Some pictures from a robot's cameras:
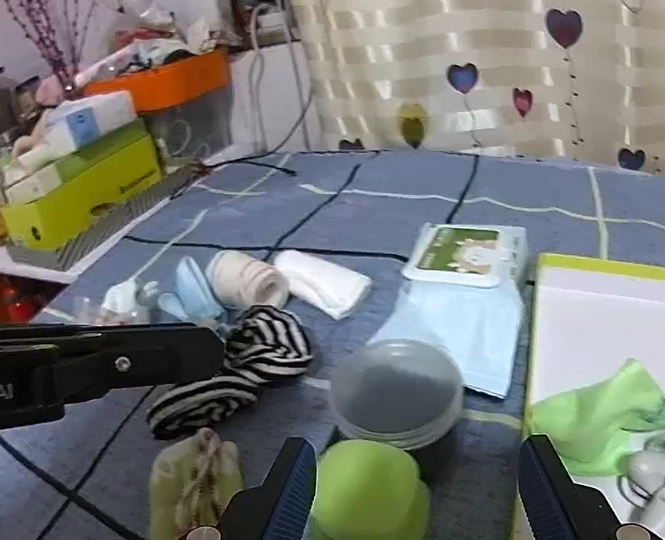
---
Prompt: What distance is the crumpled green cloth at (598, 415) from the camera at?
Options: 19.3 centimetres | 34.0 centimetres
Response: 19.3 centimetres

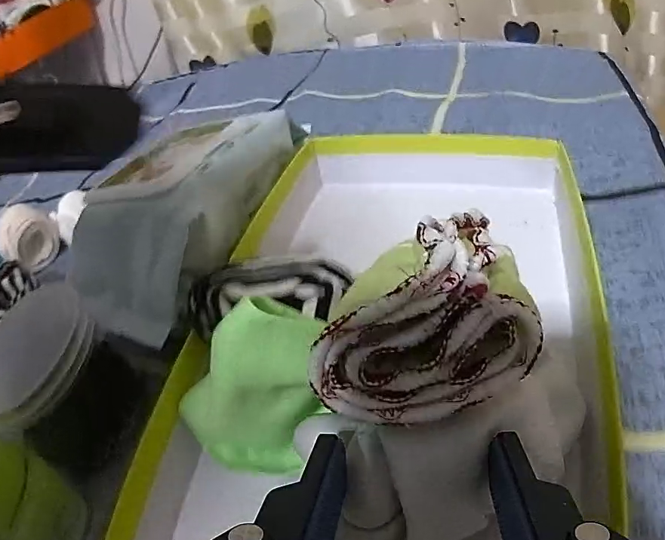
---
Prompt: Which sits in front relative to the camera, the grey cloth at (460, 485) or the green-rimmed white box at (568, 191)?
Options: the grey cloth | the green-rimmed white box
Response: the grey cloth

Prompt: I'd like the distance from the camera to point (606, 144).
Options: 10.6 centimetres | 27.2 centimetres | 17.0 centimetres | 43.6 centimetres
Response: 27.2 centimetres

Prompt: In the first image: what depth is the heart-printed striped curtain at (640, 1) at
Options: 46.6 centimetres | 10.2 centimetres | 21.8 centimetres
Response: 46.6 centimetres

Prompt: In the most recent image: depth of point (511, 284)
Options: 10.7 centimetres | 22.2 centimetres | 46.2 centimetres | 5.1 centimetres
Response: 10.7 centimetres

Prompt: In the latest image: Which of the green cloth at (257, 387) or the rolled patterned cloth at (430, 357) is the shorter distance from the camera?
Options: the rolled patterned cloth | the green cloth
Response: the rolled patterned cloth

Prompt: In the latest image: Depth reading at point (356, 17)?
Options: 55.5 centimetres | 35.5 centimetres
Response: 55.5 centimetres

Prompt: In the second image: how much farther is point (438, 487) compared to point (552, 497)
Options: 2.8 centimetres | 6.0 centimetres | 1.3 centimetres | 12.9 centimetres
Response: 2.8 centimetres

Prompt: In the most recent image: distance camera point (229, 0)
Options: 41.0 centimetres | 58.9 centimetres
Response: 58.9 centimetres

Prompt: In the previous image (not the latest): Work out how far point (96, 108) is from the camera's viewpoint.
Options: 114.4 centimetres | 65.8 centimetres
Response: 65.8 centimetres

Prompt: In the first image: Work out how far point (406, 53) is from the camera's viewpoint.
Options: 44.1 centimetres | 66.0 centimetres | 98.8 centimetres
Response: 66.0 centimetres

